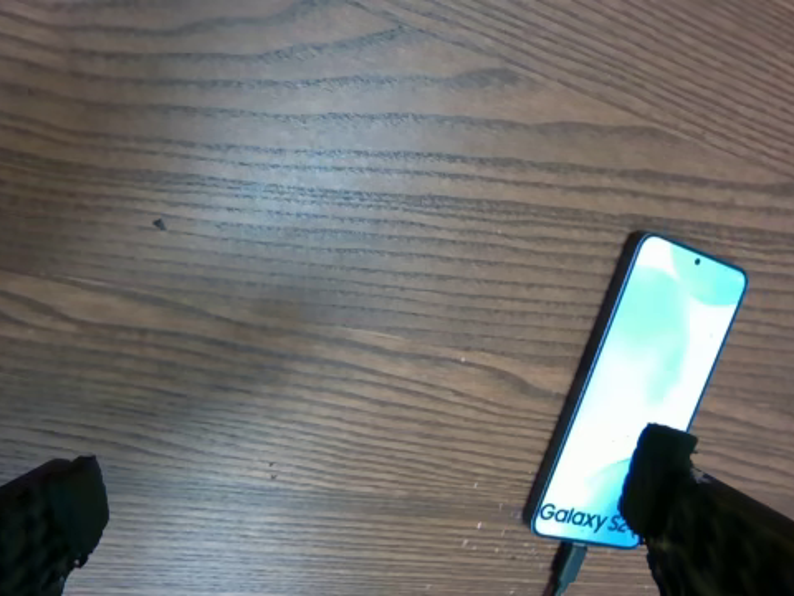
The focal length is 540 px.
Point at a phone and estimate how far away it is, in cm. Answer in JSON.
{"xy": [674, 295], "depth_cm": 25.7}
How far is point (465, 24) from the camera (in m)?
0.21
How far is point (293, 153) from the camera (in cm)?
20.0
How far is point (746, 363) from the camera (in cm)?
29.4
